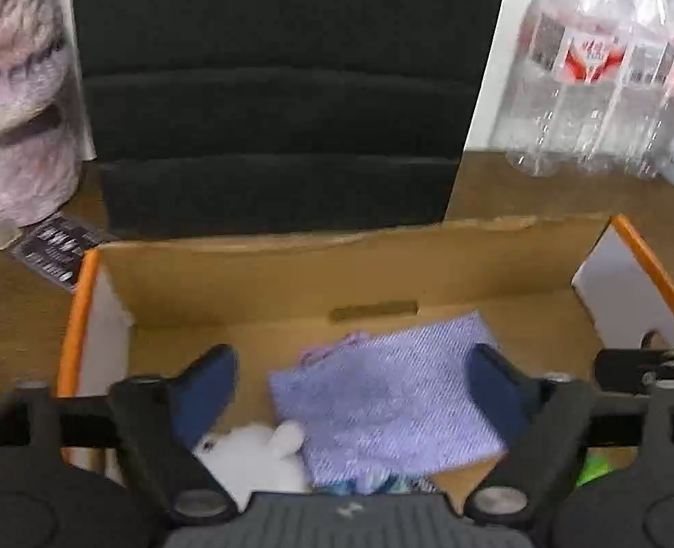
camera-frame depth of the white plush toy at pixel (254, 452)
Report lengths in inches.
Approximately 8.4 in.

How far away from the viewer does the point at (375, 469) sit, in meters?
Approximately 0.229 m.

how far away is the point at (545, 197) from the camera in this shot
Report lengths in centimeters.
Approximately 43.4 cm.

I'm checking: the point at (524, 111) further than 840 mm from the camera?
No.

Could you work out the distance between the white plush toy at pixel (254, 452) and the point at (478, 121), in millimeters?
Approximately 373 mm.

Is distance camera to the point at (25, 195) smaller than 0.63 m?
Yes.

